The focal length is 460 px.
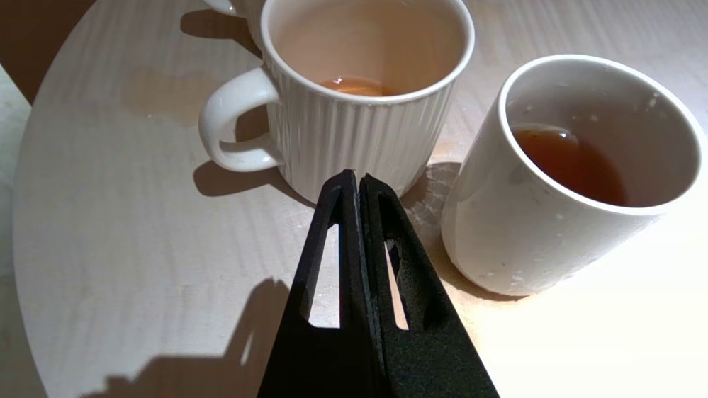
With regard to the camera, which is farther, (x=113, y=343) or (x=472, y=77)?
(x=472, y=77)

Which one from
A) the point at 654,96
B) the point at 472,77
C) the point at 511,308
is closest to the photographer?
the point at 654,96

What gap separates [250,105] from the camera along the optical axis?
0.681 feet

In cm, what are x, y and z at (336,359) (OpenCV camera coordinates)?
(-0.3, 2.7, 7.8)

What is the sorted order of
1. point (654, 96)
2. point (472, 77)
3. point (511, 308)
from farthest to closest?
point (472, 77)
point (511, 308)
point (654, 96)

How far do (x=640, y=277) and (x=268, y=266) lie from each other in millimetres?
211

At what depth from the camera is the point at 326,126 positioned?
21.0cm

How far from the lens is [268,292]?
0.803 feet

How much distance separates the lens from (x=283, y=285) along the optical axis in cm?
24.8

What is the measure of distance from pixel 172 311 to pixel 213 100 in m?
0.111

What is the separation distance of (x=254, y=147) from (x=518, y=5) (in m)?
0.281

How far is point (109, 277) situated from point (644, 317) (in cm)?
29.1

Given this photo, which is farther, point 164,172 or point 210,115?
point 164,172

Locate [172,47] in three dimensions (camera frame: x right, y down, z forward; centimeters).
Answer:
(-13.4, -11.1, 33.0)

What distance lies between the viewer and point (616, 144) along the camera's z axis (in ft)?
0.722

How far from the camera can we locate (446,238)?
9.81 inches

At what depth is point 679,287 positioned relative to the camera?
0.273 meters

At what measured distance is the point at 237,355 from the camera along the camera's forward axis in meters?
0.225

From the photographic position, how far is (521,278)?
22.5 centimetres

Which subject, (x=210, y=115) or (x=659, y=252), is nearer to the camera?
(x=210, y=115)

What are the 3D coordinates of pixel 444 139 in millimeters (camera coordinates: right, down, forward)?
(59, -40, 313)

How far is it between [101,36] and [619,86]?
1.088ft

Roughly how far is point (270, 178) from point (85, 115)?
132mm
